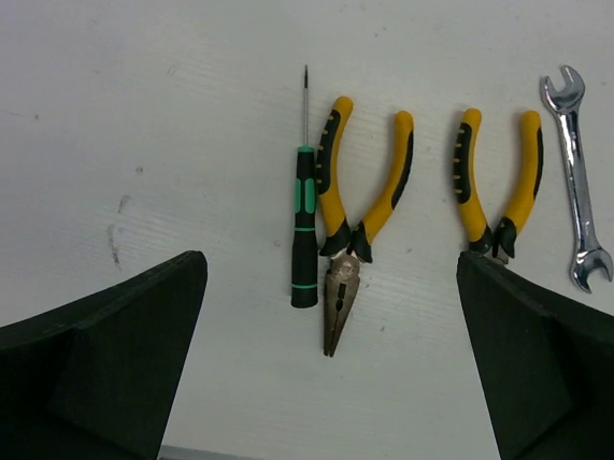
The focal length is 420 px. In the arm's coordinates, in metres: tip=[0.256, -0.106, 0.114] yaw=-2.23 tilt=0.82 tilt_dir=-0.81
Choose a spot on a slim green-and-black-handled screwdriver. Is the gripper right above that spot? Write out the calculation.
Slim green-and-black-handled screwdriver: pixel (304, 248)
Where the gripper would land: (310, 229)
Error right in the picture ~ -0.004 m
Error up in the picture ~ -0.012 m
Picture right, in the arm's axes = (cos(yaw), sin(yaw)) = (cos(-2.23), sin(-2.23)) = (-0.612, -0.790)
Picture up, in the arm's axes = (-sin(yaw), cos(yaw)) = (0.790, -0.612)
Move = error right * picture right + error up * picture up = -0.004 * (-0.612, -0.790) + (-0.012) * (0.790, -0.612) = (-0.007, 0.011) m
Target = tip + move = (0.256, -0.106) + (-0.007, 0.011) = (0.249, -0.095) m
Distance to move = sqrt((-0.007)**2 + 0.011**2) = 0.013 m
Lined up (within 0.02 m)? 0.013 < 0.02, so yes
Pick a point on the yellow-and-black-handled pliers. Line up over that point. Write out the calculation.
Yellow-and-black-handled pliers: pixel (347, 246)
Where the gripper would land: (310, 229)
Error right in the picture ~ 0.023 m
Error up in the picture ~ -0.011 m
Picture right, in the arm's axes = (cos(yaw), sin(yaw)) = (cos(-2.23), sin(-2.23)) = (-0.612, -0.790)
Picture up, in the arm's axes = (-sin(yaw), cos(yaw)) = (0.790, -0.612)
Move = error right * picture right + error up * picture up = 0.023 * (-0.612, -0.790) + (-0.011) * (0.790, -0.612) = (-0.023, -0.011) m
Target = tip + move = (0.256, -0.106) + (-0.023, -0.011) = (0.233, -0.117) m
Distance to move = sqrt((-0.023)**2 + (-0.011)**2) = 0.025 m
Lined up before the move (within 0.02 m)? 0.025 >= 0.02, so no
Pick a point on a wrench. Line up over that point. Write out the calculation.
Wrench: pixel (562, 101)
Where the gripper would land: (310, 229)
Error right in the picture ~ 0.167 m
Error up in the picture ~ 0.080 m
Picture right, in the arm's axes = (cos(yaw), sin(yaw)) = (cos(-2.23), sin(-2.23)) = (-0.612, -0.790)
Picture up, in the arm's axes = (-sin(yaw), cos(yaw)) = (0.790, -0.612)
Move = error right * picture right + error up * picture up = 0.167 * (-0.612, -0.790) + 0.080 * (0.790, -0.612) = (-0.039, -0.181) m
Target = tip + move = (0.256, -0.106) + (-0.039, -0.181) = (0.217, -0.287) m
Distance to move = sqrt((-0.039)**2 + (-0.181)**2) = 0.185 m
Lined up before the move (within 0.02 m)? 0.185 >= 0.02, so no
